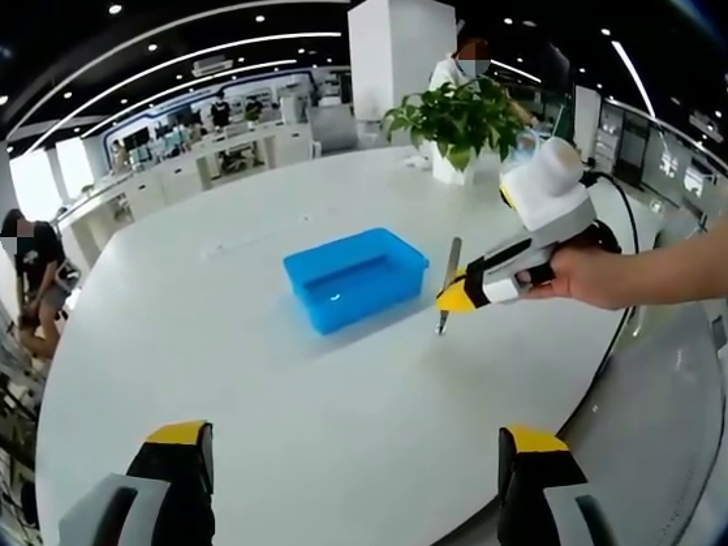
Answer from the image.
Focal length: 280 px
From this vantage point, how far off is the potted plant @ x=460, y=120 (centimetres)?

55.8

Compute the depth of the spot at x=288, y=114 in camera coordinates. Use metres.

2.612

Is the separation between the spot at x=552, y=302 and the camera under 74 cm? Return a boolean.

true

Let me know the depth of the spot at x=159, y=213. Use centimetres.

80.3

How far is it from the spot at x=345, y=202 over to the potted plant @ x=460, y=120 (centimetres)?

35.3

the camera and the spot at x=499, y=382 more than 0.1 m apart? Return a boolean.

true

